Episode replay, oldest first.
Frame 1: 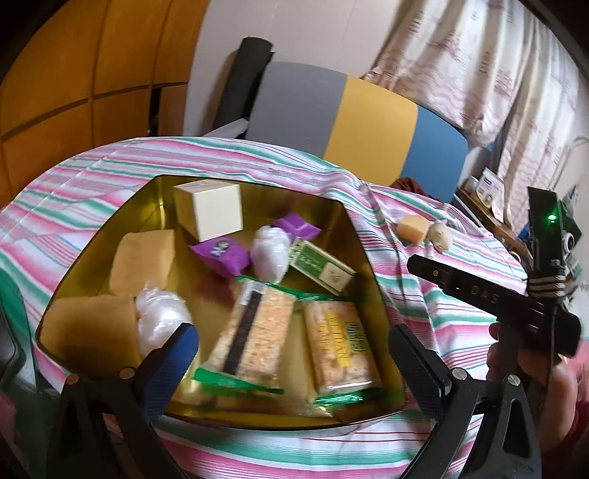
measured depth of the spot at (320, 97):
821 mm
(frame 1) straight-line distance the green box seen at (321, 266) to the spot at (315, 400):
131 mm
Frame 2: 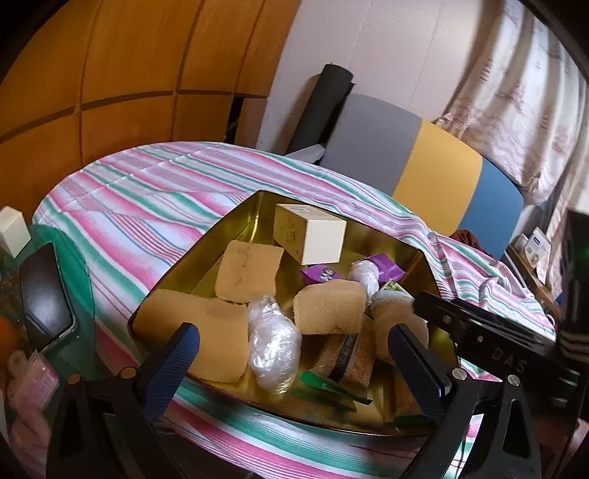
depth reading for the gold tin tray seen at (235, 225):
282 mm
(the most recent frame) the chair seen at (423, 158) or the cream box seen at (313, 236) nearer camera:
the cream box
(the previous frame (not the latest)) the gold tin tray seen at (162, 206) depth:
293 mm
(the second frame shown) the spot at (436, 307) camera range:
126 mm
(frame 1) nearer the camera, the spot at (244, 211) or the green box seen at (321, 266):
the green box seen at (321, 266)
